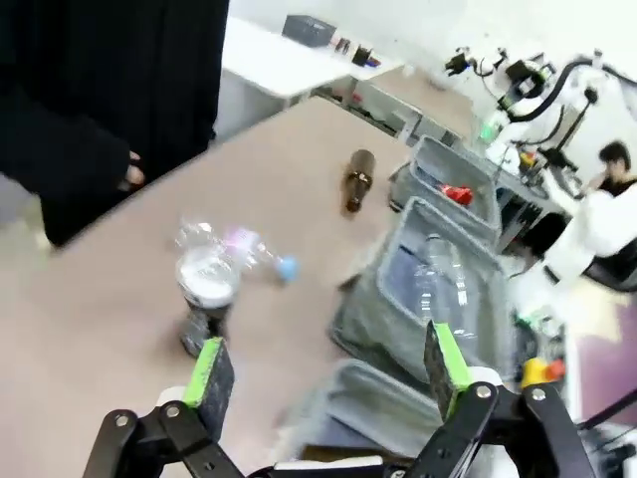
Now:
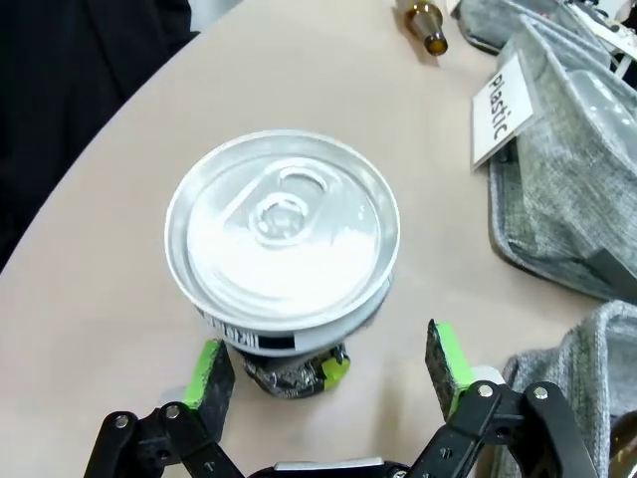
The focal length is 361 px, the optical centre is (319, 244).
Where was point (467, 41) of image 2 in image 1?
[388, 203]
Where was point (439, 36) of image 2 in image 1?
[358, 200]
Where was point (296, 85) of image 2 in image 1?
[255, 211]
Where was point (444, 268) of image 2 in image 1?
[291, 330]
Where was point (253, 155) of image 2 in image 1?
[209, 255]
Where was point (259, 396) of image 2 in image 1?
[182, 352]
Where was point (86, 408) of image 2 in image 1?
[97, 332]
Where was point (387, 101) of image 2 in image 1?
[304, 236]
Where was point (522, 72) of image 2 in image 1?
[385, 237]
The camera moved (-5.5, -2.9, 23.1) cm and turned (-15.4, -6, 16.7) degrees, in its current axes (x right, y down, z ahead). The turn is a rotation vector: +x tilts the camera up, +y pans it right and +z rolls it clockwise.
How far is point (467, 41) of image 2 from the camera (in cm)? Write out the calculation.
In image 1: (388, 203)
Lens distortion: too large to triangulate
Depth by eye ≈ 43.1 cm
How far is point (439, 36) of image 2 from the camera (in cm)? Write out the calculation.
In image 1: (358, 200)
Lens distortion: too large to triangulate
Depth by eye ≈ 34.6 cm
